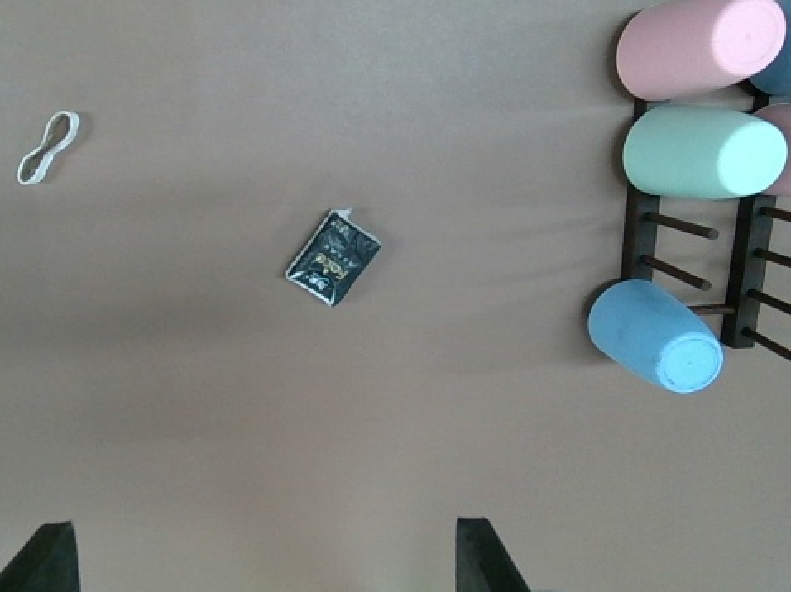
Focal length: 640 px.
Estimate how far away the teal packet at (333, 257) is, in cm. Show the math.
Actual span ≈ 7.2 cm
Endpoints: (310, 290), (357, 226)
Span in pixels = √((357 − 310)² + (290 − 226)²) = 79 px
Distance = focal length × actual span ÷ span in pixels = 640 × 7.2 ÷ 79 = 58.3 cm
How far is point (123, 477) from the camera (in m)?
0.67
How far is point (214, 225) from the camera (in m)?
0.59
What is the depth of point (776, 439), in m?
0.66
